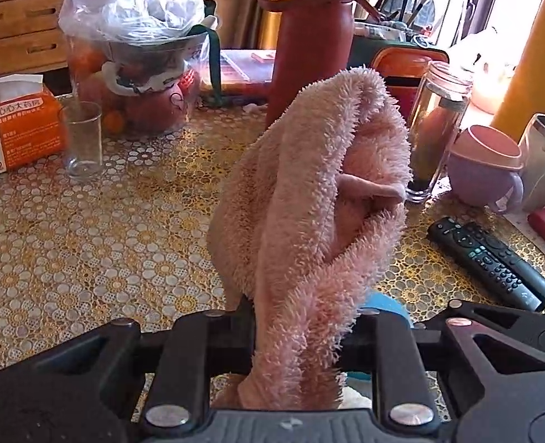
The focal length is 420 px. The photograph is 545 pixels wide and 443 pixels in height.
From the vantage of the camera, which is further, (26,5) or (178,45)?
(26,5)

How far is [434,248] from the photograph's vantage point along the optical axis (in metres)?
0.462

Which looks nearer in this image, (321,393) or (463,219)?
(321,393)

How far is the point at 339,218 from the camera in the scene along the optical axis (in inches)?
4.88

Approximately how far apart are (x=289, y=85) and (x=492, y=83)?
2285 mm

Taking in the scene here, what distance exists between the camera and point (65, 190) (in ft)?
1.431

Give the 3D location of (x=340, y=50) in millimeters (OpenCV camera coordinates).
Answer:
(88, -223, 508)

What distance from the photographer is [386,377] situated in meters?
0.073

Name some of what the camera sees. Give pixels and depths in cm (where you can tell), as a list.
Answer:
- remote [489, 263]: 42.7 cm
- red flask [311, 46]: 49.6 cm
- bagged fruit bowl [139, 51]: 46.2 cm
- blue cap [386, 307]
- fluffy pink towel [317, 202]: 11.7 cm
- tissue pack [11, 129]: 41.0 cm

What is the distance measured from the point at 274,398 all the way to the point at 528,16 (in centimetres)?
304.4

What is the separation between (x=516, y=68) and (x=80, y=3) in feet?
3.303

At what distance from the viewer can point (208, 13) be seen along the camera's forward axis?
54.7cm

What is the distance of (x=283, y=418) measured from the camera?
63 millimetres

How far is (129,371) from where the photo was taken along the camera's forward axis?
0.083 meters

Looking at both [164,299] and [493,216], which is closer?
[164,299]

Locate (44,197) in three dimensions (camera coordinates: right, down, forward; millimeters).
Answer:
(-259, -23, 422)

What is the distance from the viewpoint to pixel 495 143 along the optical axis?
51.4cm

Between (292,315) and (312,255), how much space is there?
0.72 inches
